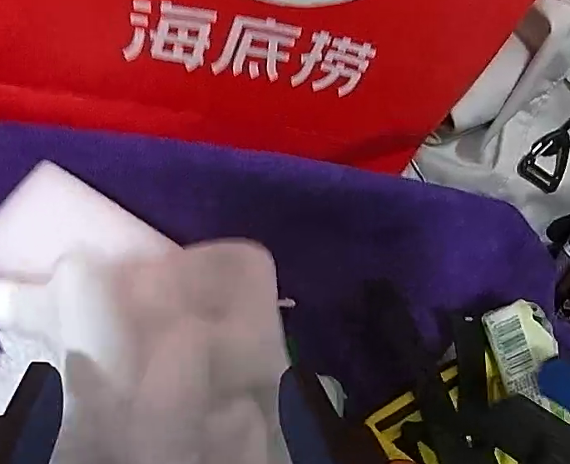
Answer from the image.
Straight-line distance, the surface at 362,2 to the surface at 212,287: 4.6 inches.
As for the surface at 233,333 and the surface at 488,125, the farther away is the surface at 488,125.
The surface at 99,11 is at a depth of 6.2 inches.
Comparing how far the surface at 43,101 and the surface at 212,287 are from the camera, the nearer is the surface at 212,287.
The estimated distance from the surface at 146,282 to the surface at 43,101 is 3.8 inches.
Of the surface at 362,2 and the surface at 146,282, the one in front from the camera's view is the surface at 146,282.
